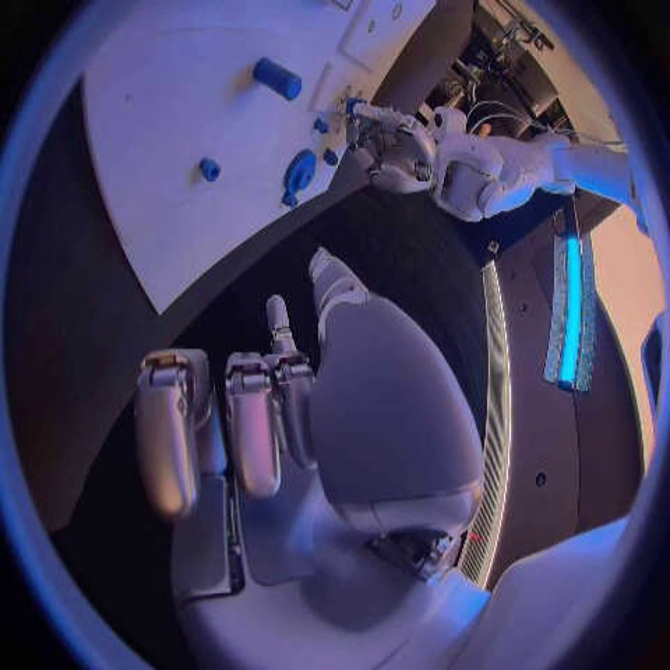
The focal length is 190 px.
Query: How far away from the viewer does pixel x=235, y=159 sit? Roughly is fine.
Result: 13 cm.
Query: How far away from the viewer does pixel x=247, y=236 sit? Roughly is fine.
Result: 26 cm.
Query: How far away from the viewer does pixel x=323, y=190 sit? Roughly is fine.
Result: 38 cm.
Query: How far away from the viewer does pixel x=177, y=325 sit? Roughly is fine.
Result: 24 cm.
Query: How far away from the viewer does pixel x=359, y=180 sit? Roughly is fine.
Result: 55 cm.
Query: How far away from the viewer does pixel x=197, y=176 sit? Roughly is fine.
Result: 11 cm.
